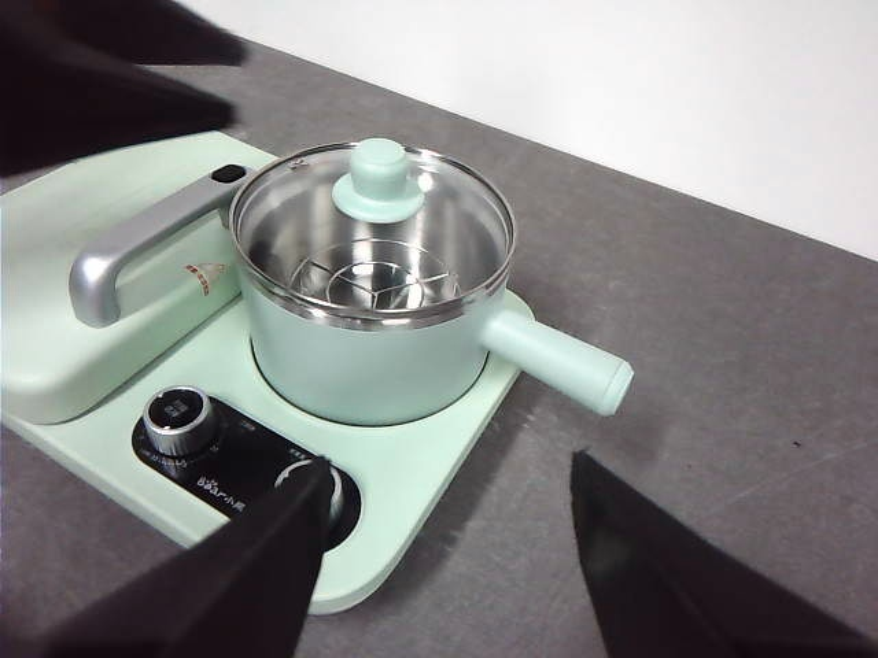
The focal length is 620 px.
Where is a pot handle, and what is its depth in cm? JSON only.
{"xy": [578, 369], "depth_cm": 32.1}
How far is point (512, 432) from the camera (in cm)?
43.1
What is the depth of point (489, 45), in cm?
70.3
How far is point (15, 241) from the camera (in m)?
0.381
